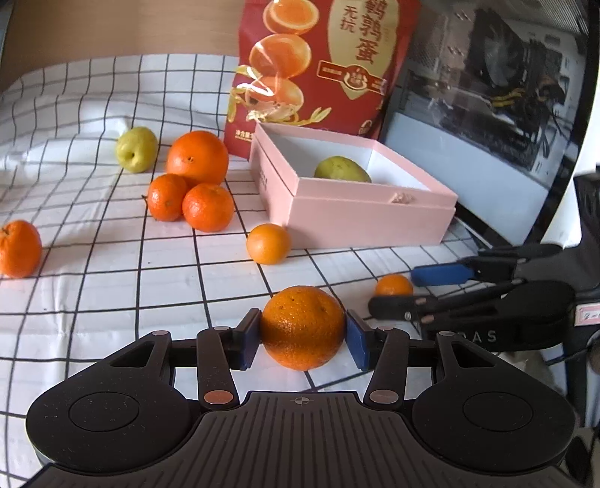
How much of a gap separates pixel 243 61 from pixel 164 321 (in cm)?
37.2

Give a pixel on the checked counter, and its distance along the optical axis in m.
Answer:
(112,285), 0.167 m

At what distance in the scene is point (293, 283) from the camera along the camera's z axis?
0.697 ft

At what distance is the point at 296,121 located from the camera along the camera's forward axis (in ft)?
1.243

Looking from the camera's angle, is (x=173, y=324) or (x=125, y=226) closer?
(x=173, y=324)

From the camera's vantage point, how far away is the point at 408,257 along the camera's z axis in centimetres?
27.6

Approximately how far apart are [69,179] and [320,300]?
0.367 metres

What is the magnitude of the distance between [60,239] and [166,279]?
0.414 ft

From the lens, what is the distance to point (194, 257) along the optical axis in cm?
21.2

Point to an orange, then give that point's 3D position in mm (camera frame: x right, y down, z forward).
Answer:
[303,327], at (1, 36, 121)

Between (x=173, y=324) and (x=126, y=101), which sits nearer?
(x=173, y=324)

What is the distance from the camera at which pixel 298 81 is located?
13.73 inches

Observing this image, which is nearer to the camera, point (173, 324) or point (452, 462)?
point (452, 462)

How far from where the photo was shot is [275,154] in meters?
0.264

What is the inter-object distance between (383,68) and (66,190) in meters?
0.477

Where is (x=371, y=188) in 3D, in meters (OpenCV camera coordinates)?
(0.062, -0.052, 0.235)

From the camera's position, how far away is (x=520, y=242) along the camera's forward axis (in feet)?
0.837

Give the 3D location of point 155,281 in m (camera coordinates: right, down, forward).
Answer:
(-0.105, 0.024, 0.181)

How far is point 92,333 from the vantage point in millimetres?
133
